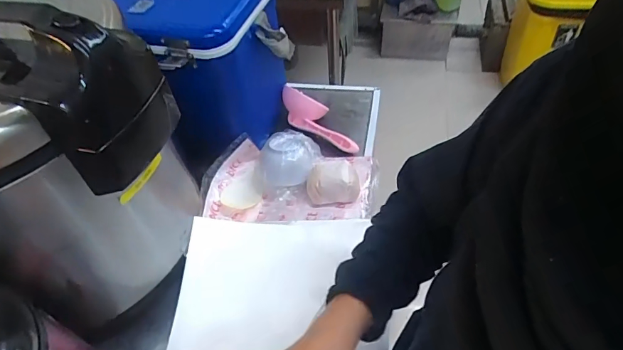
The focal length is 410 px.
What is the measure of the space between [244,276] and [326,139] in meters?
0.304

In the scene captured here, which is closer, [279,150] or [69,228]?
[69,228]

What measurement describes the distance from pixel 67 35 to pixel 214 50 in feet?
0.825

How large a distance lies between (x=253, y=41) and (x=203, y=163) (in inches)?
10.83

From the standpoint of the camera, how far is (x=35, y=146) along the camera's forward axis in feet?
1.199

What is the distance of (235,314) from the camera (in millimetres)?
559

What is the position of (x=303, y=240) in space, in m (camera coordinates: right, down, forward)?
(-0.012, 0.098, 0.614)

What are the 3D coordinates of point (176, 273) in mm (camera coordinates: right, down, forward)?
(-195, 142, 589)

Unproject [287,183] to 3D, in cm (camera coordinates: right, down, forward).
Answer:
(-3.9, 1.5, 67.3)

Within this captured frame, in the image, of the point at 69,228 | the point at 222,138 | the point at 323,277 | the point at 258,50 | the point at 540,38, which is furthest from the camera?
the point at 540,38

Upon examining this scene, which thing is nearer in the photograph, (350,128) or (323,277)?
(323,277)

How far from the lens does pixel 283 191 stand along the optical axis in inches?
26.52

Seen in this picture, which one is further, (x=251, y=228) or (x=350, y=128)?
(x=350, y=128)

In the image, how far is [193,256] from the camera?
0.596 metres

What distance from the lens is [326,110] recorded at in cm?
80.8

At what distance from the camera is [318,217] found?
0.648m

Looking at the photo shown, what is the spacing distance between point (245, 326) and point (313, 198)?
0.218 metres

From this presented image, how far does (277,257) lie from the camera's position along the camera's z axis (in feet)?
1.964

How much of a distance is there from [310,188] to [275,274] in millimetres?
145

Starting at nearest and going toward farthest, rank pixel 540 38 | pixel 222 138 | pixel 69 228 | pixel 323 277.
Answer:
1. pixel 69 228
2. pixel 323 277
3. pixel 222 138
4. pixel 540 38

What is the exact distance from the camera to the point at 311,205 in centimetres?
66.3

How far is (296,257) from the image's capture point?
599 millimetres

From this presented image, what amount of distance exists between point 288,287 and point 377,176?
24.3 cm
